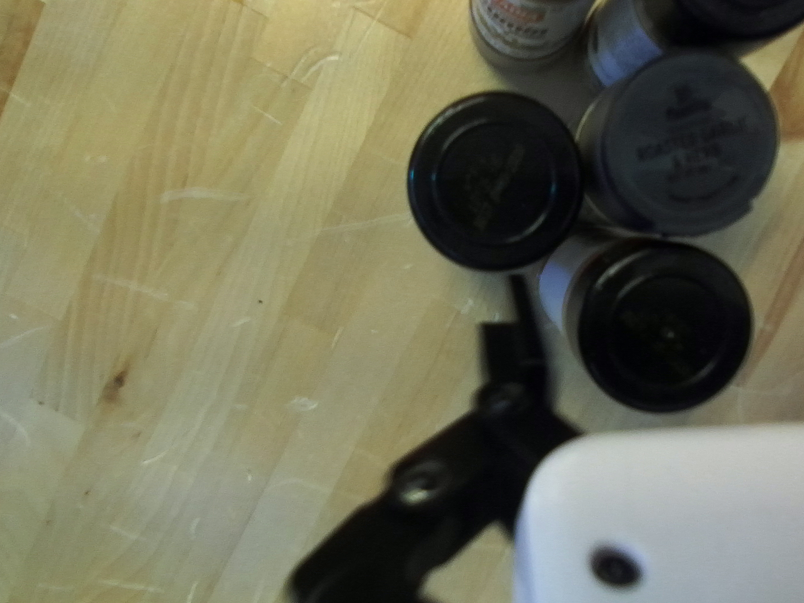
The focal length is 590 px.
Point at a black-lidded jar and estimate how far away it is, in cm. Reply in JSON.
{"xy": [678, 139], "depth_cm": 13.7}
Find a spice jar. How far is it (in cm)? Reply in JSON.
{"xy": [525, 30], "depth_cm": 18.9}
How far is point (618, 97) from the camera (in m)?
0.137
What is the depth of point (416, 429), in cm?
26.6
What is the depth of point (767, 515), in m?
0.074
